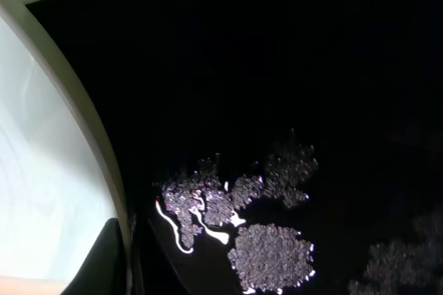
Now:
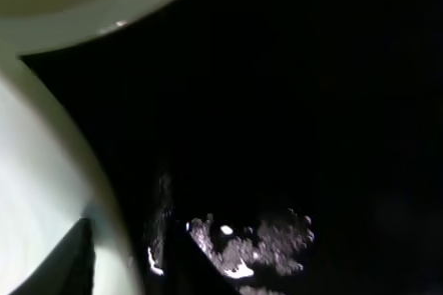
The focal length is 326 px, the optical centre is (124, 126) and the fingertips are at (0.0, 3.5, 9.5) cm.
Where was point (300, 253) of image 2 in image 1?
[305, 183]
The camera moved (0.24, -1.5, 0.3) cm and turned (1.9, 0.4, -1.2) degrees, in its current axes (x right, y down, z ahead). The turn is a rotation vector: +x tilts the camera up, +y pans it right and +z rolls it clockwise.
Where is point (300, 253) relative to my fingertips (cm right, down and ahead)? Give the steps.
In image 1: (305, 183)
Lens distortion: small
Corrected for the turn = (305, 183) rotated by (-1.9, -0.4, 1.2) degrees = (302, 198)
Shift in y = 198 - 253 = -55 px
Pixels from centre = 198 - 126 = 72 px
Depth = (focal length * move down - pixels from centre * move ahead) / shift = (326 * (-1.5) - 72 * 0.3) / (-55) = (-489 - 21.6) / (-55) = -510.6 / (-55) = 9.3 cm
Right of the camera = (x - centre x) * depth / focal length = (300 - 124) * 9.3 / 326 = 5.0 cm
Down from the camera = (y - centre y) * depth / focal length = (253 - 126) * 9.3 / 326 = 3.6 cm
From the fingertips = (right, down, depth) - fingertips = (5.0, 3.6, 9.3) - (0.0, 3.5, 9.5) = (5.0, 0.1, -0.2) cm
Is that point where the fingertips would close? no
